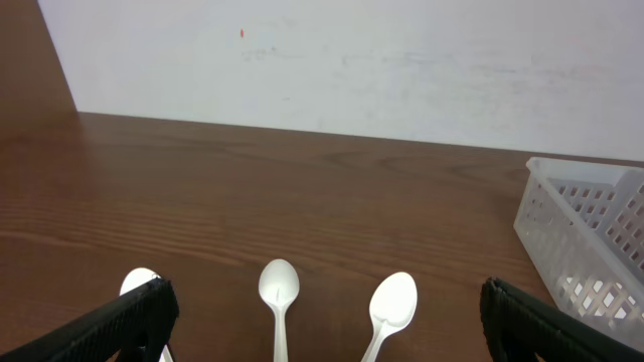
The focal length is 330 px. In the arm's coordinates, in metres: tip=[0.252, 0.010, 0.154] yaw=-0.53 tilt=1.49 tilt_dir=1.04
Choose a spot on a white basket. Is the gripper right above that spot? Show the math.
White basket: at (565, 211)
Where the gripper would land: below the picture
Error right in the picture ≈ 0.221 m
Error up in the picture ≈ 0.172 m
Picture right, in the arm's axes = (cos(yaw), sin(yaw)) = (cos(-0.53), sin(-0.53)) = (0.863, -0.506)
Picture up, in the arm's axes = (-sin(yaw), cos(yaw)) = (0.506, 0.863)
Move = error right × picture right + error up × picture up = 0.221 × (0.863, -0.506) + 0.172 × (0.506, 0.863) = (0.278, 0.037) m
Goal = tip + move = (0.252, 0.010) + (0.278, 0.037) = (0.530, 0.047) m
Distance to move = √(0.278² + 0.037²) = 0.280 m
Lined up (within 0.02 m)? 0.280 ≥ 0.02, so no
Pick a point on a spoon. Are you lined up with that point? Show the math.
Spoon: at (392, 306)
Where the gripper would land: below the picture
Error right in the picture ≈ 0.068 m
Error up in the picture ≈ 0.120 m
Picture right, in the arm's axes = (cos(yaw), sin(yaw)) = (cos(-0.53), sin(-0.53)) = (0.863, -0.506)
Picture up, in the arm's axes = (-sin(yaw), cos(yaw)) = (0.506, 0.863)
Move = error right × picture right + error up × picture up = 0.068 × (0.863, -0.506) + 0.120 × (0.506, 0.863) = (0.119, 0.069) m
Goal = tip + move = (0.252, 0.010) + (0.119, 0.069) = (0.371, 0.079) m
Distance to move = √(0.119² + 0.069²) = 0.138 m
Lined up (within 0.02 m)? 0.138 ≥ 0.02, so no
